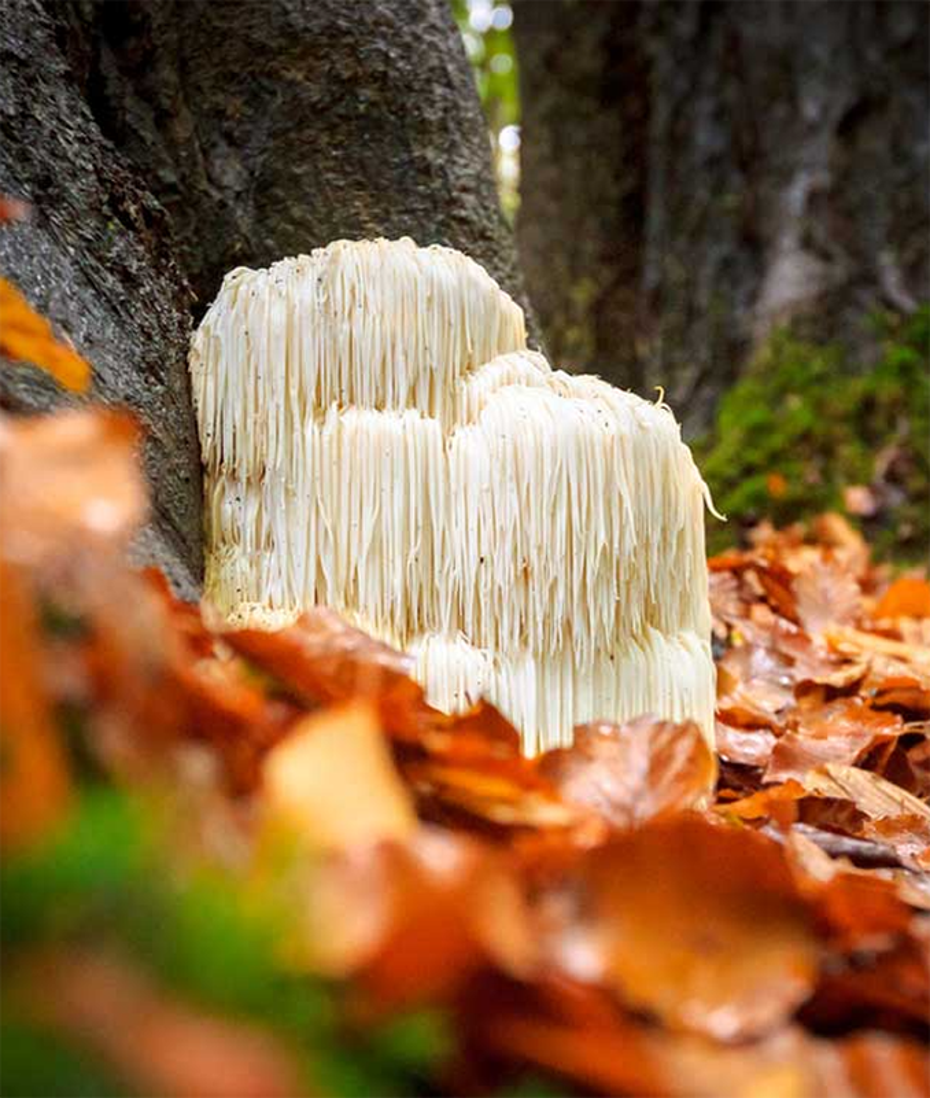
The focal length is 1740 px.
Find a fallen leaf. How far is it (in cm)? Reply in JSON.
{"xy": [692, 928], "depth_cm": 44.6}
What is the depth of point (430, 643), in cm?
66.6
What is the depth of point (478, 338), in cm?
70.9
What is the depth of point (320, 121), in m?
0.86
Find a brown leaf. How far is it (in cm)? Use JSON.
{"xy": [372, 678], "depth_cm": 53.6}
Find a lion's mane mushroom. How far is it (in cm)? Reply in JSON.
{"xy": [450, 490], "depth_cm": 66.1}
